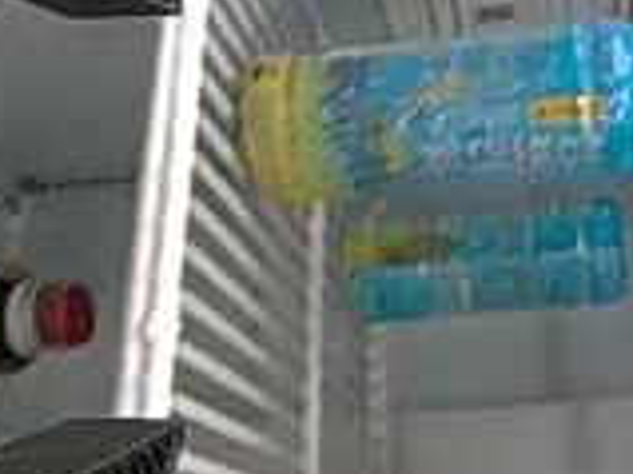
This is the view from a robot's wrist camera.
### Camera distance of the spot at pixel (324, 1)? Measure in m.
About 0.488 m.

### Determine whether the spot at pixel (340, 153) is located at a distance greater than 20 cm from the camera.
Yes.

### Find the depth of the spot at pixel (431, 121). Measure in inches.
Approximately 13.0 in.

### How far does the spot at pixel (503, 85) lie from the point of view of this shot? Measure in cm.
About 32.4 cm.

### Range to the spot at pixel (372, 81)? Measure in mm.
That's 338 mm.

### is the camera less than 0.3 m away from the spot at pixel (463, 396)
No.

